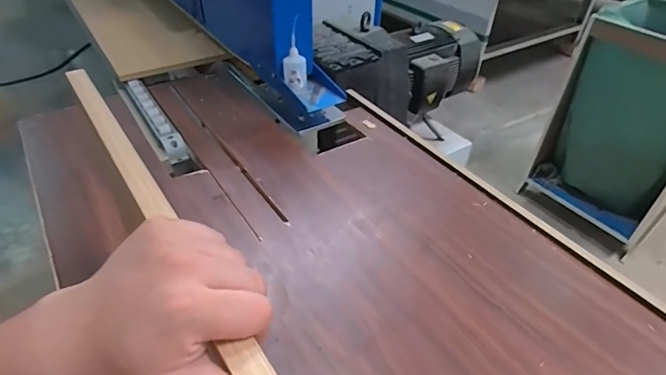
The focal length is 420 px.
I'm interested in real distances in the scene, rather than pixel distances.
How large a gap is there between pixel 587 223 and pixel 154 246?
214.9 cm

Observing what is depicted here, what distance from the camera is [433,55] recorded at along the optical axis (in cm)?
141.7

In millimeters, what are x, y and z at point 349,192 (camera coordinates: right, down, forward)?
(31, 9, 782)

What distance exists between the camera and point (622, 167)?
1762 mm

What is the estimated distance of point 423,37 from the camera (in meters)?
1.427

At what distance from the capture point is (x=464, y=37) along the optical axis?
1.457 meters

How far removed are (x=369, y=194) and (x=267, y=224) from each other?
194 millimetres

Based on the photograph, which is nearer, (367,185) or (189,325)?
(189,325)

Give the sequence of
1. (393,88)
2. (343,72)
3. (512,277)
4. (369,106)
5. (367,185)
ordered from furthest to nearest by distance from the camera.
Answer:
(393,88)
(343,72)
(369,106)
(367,185)
(512,277)

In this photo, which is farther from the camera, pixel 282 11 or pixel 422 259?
pixel 282 11

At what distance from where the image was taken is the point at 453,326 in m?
0.595

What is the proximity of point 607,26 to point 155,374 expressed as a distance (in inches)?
74.95

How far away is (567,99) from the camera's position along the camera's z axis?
1857 millimetres

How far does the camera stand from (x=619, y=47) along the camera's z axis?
1594mm

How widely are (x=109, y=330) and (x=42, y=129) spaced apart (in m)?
0.881

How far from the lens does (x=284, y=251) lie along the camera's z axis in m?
0.682

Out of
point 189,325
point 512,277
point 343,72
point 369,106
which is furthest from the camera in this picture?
point 343,72

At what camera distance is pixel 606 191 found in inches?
72.66

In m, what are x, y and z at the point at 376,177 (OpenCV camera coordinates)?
(0.084, -0.019, 0.811)

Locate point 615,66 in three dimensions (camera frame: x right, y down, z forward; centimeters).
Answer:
(108.6, -46.6, 163.3)

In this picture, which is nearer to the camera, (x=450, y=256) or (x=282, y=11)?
(x=450, y=256)

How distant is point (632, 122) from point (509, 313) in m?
1.472

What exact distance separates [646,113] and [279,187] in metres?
1.550
